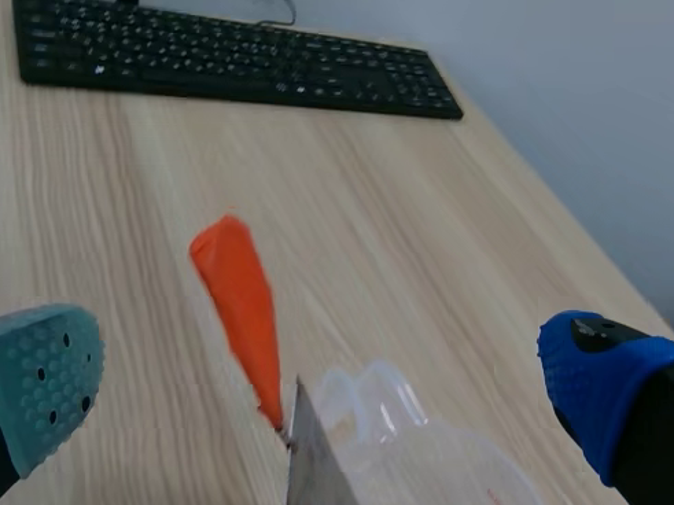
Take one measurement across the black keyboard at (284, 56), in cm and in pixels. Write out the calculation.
Real size ≈ 41.0 cm
Edge pixels: (14, 33), (437, 69)
Size in the image = √((437 - 14)² + (69 - 33)²) = 425 px
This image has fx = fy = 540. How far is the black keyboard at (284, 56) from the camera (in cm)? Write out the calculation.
Distance = focal length × real size / size in the image = 540 × 41.0 / 425 = 52.1 cm
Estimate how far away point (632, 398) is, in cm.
8.7
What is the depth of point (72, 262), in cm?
31.1
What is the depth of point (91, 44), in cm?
42.4
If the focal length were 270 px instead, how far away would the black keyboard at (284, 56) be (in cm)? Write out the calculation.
Distance = focal length × real size / size in the image = 270 × 41.0 / 425 = 26.0 cm
